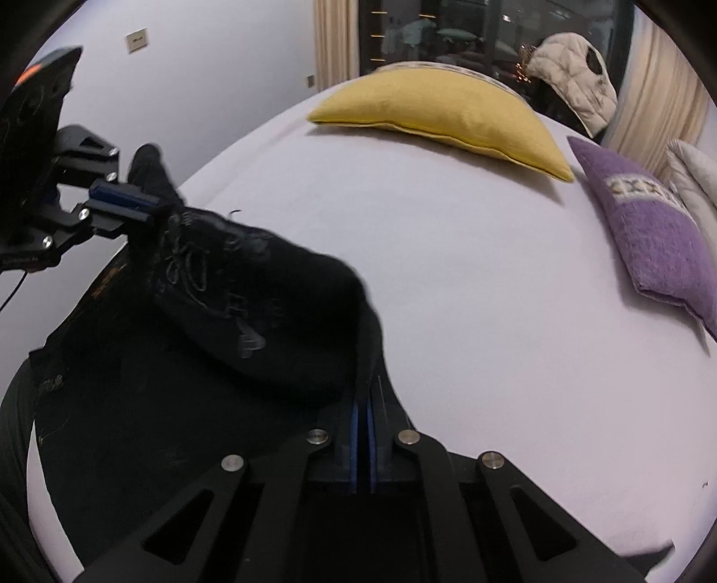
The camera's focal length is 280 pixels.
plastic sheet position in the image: not in view
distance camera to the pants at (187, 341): 0.185m
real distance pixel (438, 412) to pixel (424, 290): 0.119m
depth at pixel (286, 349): 0.162m
